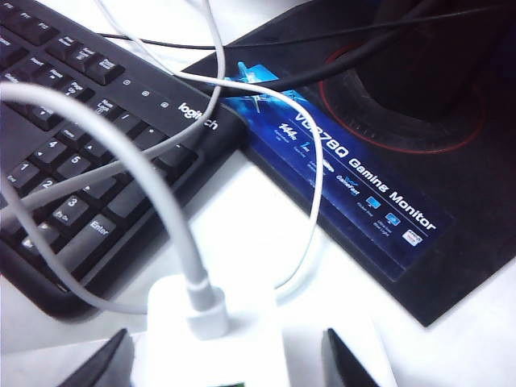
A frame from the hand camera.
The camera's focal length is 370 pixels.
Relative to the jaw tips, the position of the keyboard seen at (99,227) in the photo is higher.
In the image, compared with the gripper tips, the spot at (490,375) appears lower.
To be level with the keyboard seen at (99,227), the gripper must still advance 0.08 m.
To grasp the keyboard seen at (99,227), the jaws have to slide left.
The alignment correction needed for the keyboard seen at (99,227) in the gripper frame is 0.07 m left and 0.03 m down.
